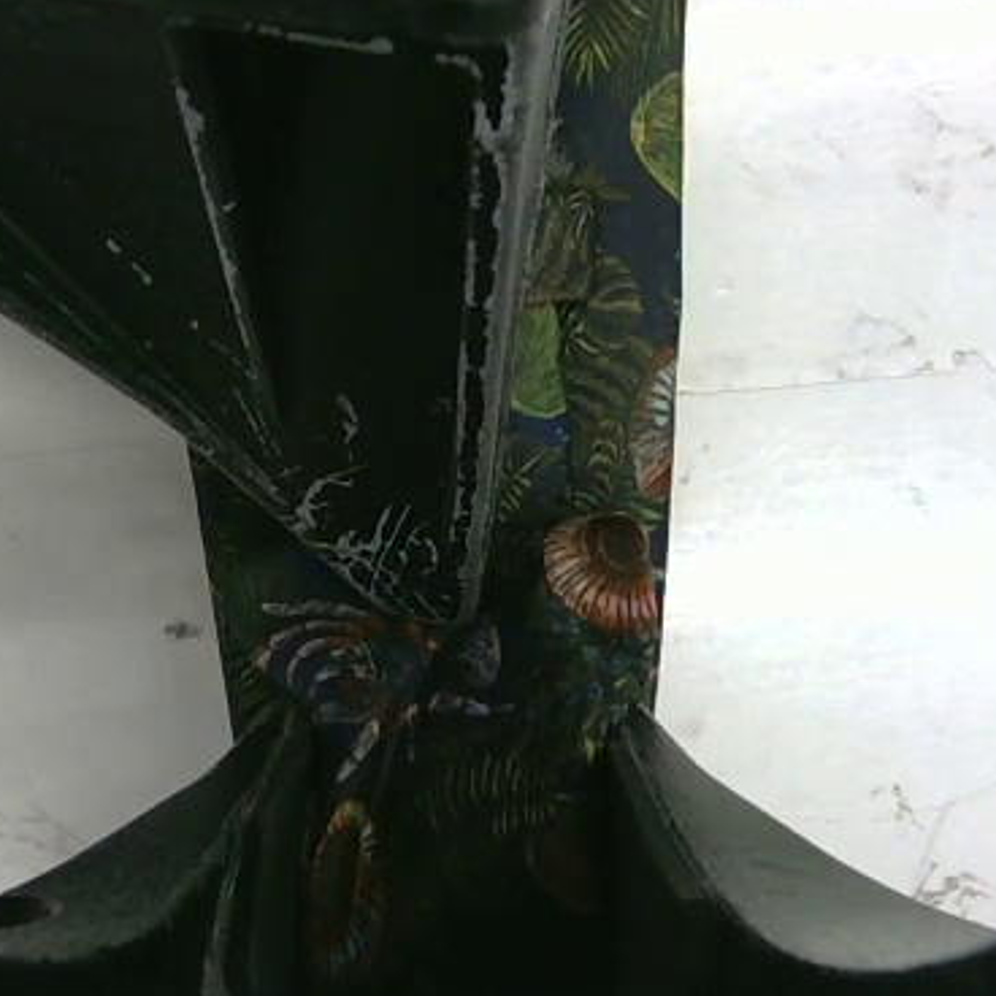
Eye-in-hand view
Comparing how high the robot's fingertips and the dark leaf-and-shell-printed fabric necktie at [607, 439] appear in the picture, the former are lower.
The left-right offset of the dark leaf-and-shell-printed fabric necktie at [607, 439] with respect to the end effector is 2 cm to the right.
